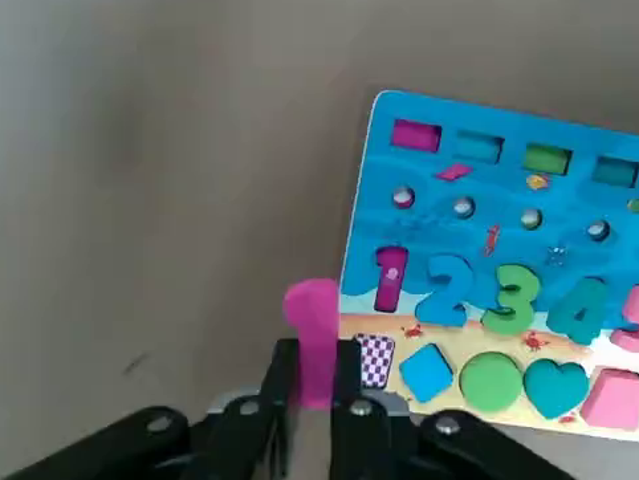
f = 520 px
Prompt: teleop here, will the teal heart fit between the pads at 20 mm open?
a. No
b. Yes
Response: a

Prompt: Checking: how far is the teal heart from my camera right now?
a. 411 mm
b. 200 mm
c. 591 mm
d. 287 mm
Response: d

